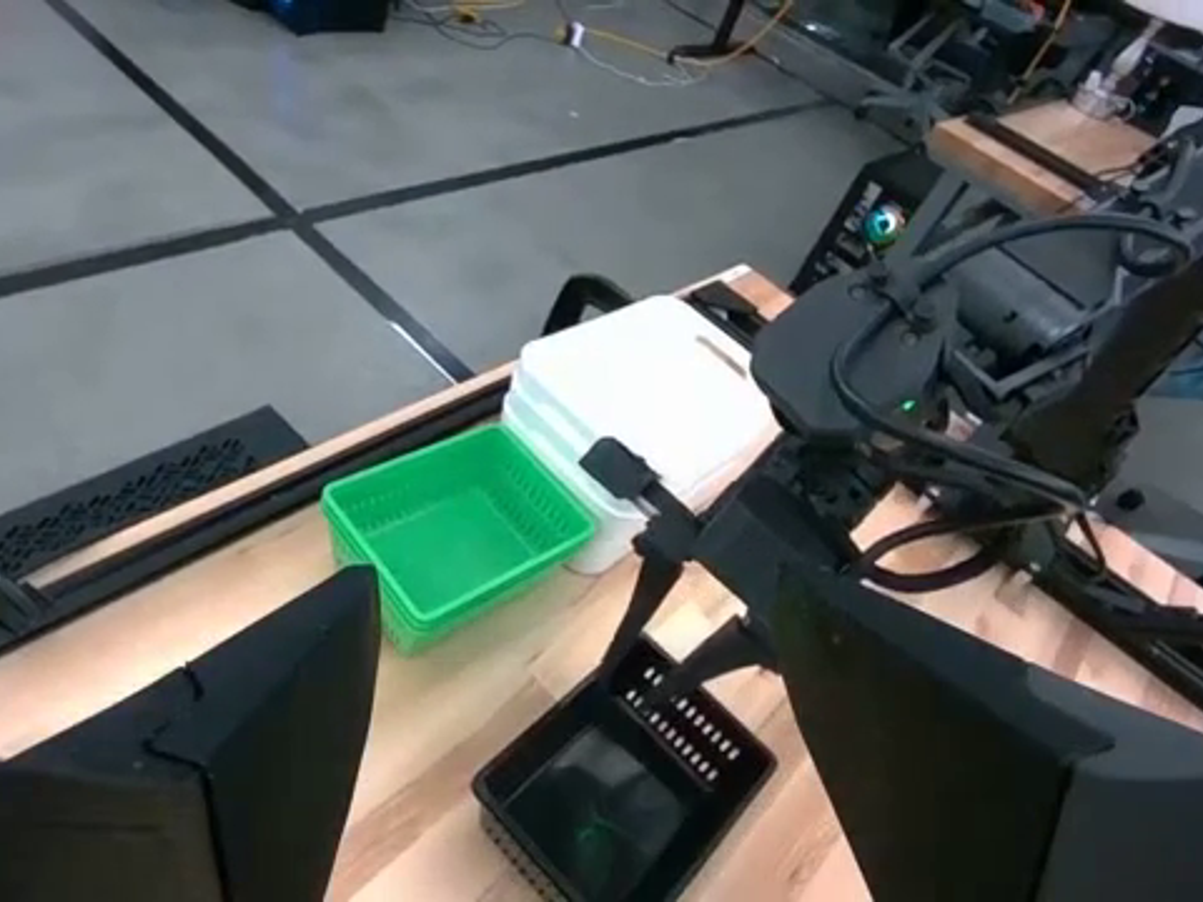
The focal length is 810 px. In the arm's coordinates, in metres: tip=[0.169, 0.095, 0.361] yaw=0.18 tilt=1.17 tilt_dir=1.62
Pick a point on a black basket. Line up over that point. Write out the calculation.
Black basket: at (620, 787)
Spot straight below the gripper: below the picture
Offset right in the picture ≈ 0.176 m
Offset up in the picture ≈ 0.148 m
Picture right, in the arm's axes = (cos(yaw), sin(yaw)) = (cos(0.18), sin(0.18)) = (0.984, 0.179)
Picture up, in the arm's axes = (-sin(yaw), cos(yaw)) = (-0.179, 0.984)
Move = offset right * picture right + offset up * picture up = 0.176 * (0.984, 0.179) + 0.148 * (-0.179, 0.984) = (0.147, 0.177) m
New position = tip + move = (0.169, 0.095) + (0.147, 0.177) = (0.316, 0.272) m
Distance to move = sqrt(0.147^2 + 0.177^2) = 0.230 m
Already lined up (within 0.02 m)? 0.230 >= 0.02, so no
